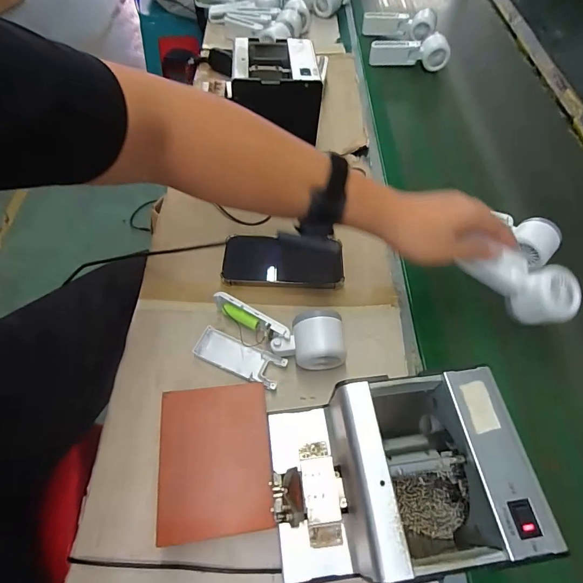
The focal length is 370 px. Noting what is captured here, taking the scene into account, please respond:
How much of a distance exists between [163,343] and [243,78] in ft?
1.218

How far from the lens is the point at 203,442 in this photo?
1.181ft

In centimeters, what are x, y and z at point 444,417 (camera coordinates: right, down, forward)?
(12.2, 10.0, 29.9)

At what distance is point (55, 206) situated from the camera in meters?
1.656

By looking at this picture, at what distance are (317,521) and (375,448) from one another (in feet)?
0.240

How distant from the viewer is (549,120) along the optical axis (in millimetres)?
796

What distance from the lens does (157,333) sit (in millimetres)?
458

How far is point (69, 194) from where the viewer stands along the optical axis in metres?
1.637

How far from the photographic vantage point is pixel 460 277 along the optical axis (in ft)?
2.503

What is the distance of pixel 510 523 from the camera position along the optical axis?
237mm

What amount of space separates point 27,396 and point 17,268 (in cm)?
139.8

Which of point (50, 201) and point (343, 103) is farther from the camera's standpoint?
point (50, 201)

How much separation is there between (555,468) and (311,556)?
56.1cm

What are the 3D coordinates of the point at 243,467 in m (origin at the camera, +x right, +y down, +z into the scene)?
(-0.045, 0.165, 0.350)

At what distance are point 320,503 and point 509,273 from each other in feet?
1.020

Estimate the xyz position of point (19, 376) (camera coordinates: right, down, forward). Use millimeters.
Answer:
(-386, 121, 532)

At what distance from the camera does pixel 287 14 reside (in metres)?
0.881

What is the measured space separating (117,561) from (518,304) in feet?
1.592

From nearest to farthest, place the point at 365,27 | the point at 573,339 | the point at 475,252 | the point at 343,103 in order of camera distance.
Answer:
1. the point at 475,252
2. the point at 573,339
3. the point at 343,103
4. the point at 365,27

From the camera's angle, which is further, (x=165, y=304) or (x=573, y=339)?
(x=573, y=339)

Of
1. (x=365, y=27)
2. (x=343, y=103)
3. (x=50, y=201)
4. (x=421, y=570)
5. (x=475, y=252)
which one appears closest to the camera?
(x=421, y=570)

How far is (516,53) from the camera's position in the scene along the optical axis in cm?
95.7

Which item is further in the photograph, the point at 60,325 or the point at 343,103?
the point at 343,103
